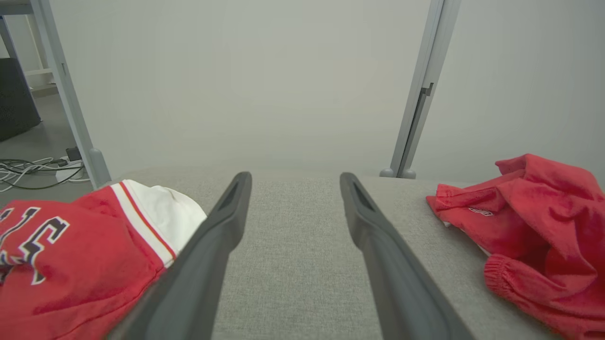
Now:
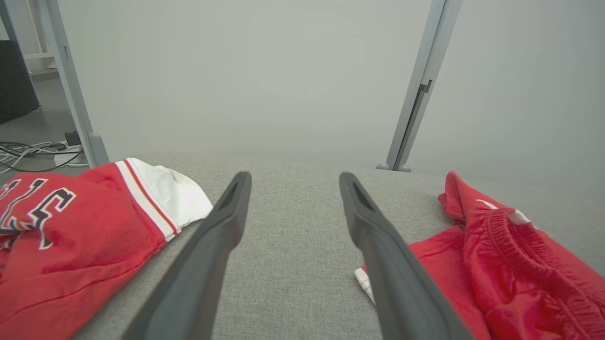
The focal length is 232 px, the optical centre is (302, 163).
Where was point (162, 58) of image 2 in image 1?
[160, 71]
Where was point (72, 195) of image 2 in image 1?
[65, 225]
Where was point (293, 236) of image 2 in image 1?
[298, 256]
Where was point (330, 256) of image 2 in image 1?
[338, 277]
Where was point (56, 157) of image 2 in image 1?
[57, 173]
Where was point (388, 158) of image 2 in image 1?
[392, 163]
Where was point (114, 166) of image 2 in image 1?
[109, 190]
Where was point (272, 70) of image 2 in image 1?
[271, 79]
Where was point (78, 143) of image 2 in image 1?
[79, 158]
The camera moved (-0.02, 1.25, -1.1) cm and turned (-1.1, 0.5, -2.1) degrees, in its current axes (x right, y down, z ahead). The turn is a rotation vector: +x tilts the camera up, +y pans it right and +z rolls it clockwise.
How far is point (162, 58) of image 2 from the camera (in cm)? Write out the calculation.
In image 1: (160, 71)
Lens distortion: small
Without the rotation = (160, 71) rotated by (1.1, -0.5, 2.1) degrees = (160, 60)
Shift in x = 160 - 162 = -2 px, too small to triangulate
Depth: about 63.4 cm
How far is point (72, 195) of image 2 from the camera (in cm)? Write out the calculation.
In image 1: (65, 225)
Lens distortion: too large to triangulate
Depth: about 19.3 cm
